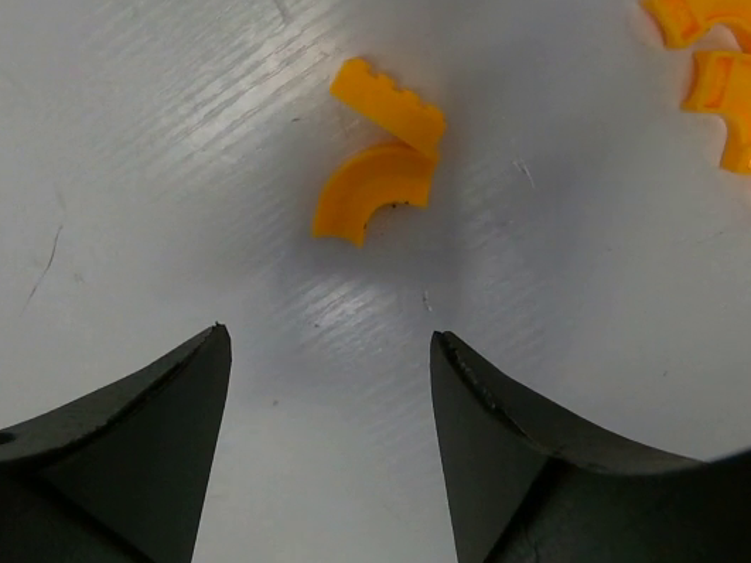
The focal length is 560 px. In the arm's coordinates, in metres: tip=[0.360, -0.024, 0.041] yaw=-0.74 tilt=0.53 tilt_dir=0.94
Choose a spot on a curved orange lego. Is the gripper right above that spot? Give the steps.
Curved orange lego: at (737, 86)
Spot straight below the gripper: (339, 292)
Error right in the picture ≈ 0.108 m
Error up in the picture ≈ 0.066 m
Picture right, in the arm's axes = (cos(yaw), sin(yaw)) = (cos(-0.74), sin(-0.74)) = (0.738, -0.674)
Picture up, in the arm's axes = (-sin(yaw), cos(yaw)) = (0.674, 0.738)
Move = error right × picture right + error up × picture up = 0.108 × (0.738, -0.674) + 0.066 × (0.674, 0.738) = (0.124, -0.024) m
Target = tip + move = (0.360, -0.024) + (0.124, -0.024) = (0.484, -0.048) m
Length of the move = √(0.124² + (-0.024)²) = 0.126 m
Lined up (within 0.02 m)? 0.126 ≥ 0.02, so no
